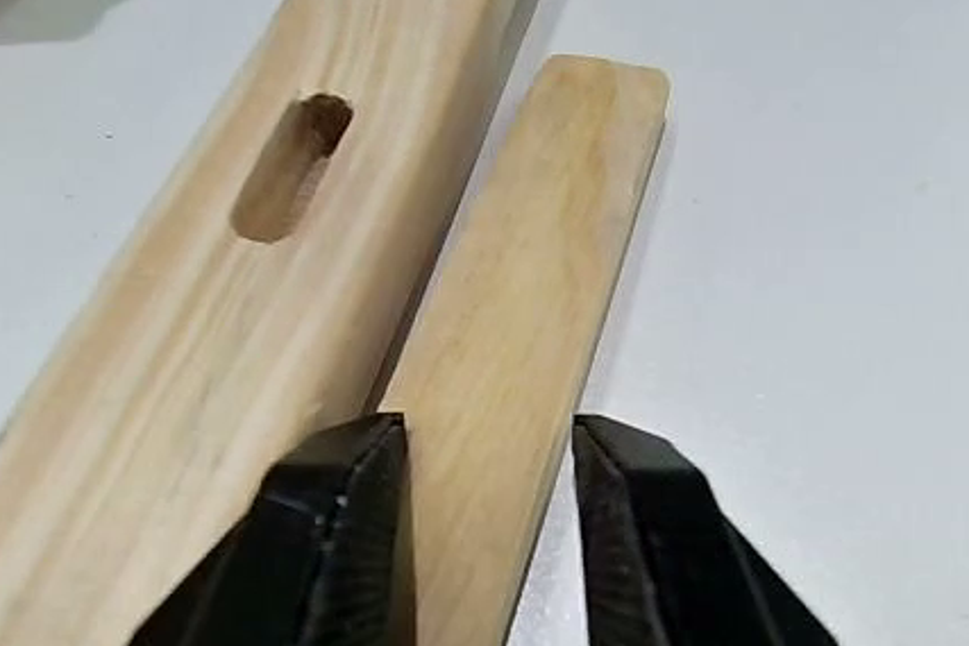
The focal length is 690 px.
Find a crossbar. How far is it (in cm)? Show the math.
Pixel: (543, 250)
Edge pixels: (391, 380), (567, 435)
Size in pixels = sqrt((567 - 391)**2 + (435 - 380)**2) = 184 px
Real size ~ 2.8 cm
Distance = focal length * real size / size in pixels = 690 * 2.8 / 184 = 10.5 cm
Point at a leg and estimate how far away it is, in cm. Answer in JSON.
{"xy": [282, 282], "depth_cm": 10.1}
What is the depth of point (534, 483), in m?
0.096
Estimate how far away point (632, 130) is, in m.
0.126
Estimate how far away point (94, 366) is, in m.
0.095
